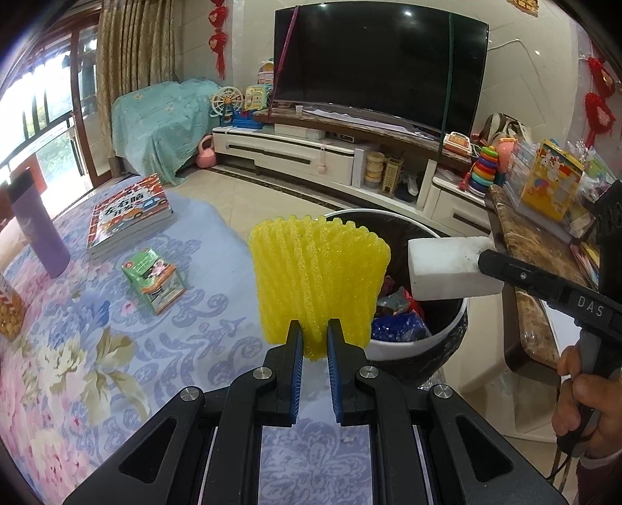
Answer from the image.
Looking at this photo, is the point at x=145, y=216 or the bin seen at x=411, y=347 farther from where the picture was taken? Answer: the point at x=145, y=216
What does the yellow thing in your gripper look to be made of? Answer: Soft plastic foam
Which one is less deep in the scene, the point at x=442, y=218 or the point at x=229, y=175? Answer: the point at x=442, y=218
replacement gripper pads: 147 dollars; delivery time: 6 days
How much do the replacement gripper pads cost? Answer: The replacement gripper pads cost 147 dollars.
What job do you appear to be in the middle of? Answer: Probably throwing packing foam away
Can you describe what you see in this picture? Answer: A black gripper holds a yellow, ridged foam-like piece over a table with a floral cloth, near a trash bin, while a hand on the right holds another gripper with a white block, in a living room with a large TV.
